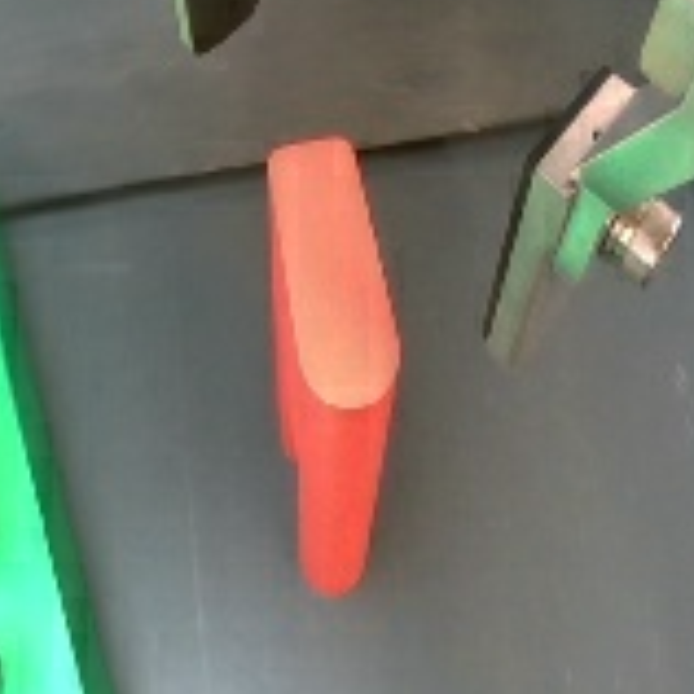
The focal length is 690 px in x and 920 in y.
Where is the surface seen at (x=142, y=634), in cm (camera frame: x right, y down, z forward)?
(-6.8, 7.1, 23.0)

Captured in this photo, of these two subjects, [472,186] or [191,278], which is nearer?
[191,278]

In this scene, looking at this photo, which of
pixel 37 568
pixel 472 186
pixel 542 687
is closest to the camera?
pixel 37 568

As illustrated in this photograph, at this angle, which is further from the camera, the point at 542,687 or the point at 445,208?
the point at 445,208

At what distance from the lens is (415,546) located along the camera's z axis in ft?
0.812

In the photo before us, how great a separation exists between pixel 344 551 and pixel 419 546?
43 mm

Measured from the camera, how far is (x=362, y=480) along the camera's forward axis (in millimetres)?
183

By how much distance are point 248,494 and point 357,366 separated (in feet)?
0.352

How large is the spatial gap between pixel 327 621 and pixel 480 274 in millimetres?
129

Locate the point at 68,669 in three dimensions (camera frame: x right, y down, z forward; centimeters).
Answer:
(-7.1, 6.2, 17.7)

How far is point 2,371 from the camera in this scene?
0.210 meters

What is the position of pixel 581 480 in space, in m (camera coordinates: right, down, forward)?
(0.087, 0.037, 0.261)

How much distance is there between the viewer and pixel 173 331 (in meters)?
0.277

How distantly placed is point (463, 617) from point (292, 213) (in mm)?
125

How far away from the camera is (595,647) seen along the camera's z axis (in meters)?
0.237

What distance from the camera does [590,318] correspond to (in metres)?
0.291

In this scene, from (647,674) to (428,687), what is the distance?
0.239 feet

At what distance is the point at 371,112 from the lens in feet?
1.018

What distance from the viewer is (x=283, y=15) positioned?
29.3 centimetres

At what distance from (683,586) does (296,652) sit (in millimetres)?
135

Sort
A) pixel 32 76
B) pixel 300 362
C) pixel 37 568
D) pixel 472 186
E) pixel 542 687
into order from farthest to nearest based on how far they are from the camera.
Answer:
pixel 472 186 → pixel 32 76 → pixel 542 687 → pixel 37 568 → pixel 300 362

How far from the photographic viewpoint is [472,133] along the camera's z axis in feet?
1.081

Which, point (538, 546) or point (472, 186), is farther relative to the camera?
point (472, 186)
